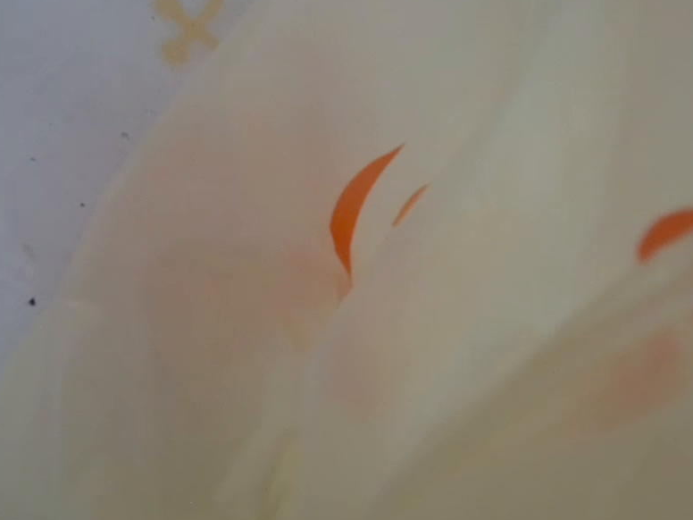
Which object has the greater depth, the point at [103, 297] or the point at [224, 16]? The point at [224, 16]
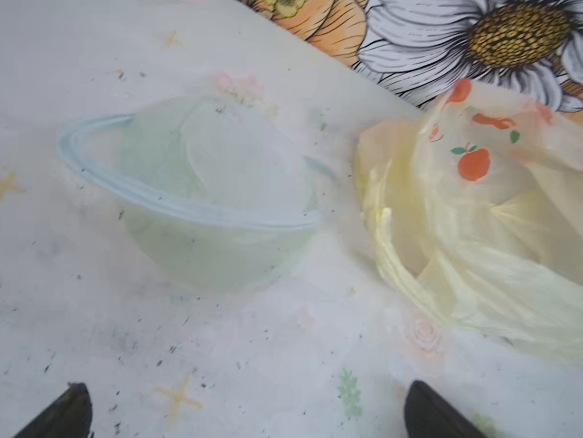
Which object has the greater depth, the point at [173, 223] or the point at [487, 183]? The point at [487, 183]
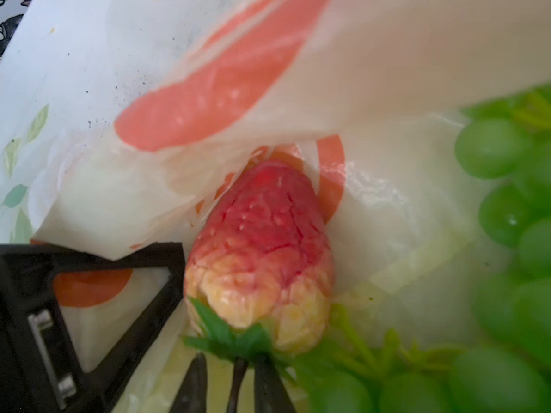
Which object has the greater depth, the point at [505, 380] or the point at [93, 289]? The point at [93, 289]
